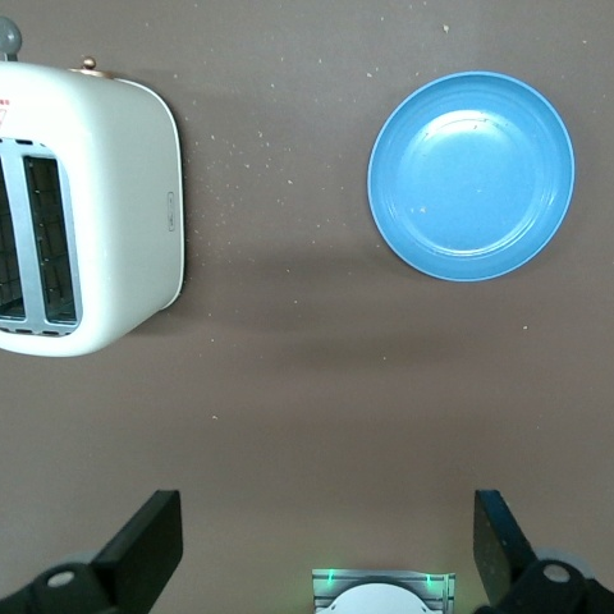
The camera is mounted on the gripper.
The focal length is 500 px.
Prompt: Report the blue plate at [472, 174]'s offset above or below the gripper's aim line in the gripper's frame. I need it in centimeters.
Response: 17.0 centimeters up

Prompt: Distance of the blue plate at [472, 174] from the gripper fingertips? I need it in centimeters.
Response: ~40.1 centimeters

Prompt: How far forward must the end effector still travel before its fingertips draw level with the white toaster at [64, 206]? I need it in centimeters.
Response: ~20.9 centimeters

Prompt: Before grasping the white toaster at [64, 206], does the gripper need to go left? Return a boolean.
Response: true

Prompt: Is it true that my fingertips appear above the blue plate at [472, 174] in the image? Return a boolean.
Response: false

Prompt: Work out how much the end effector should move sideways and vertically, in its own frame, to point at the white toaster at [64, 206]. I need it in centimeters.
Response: 20.8 centimeters left and 12.2 centimeters up

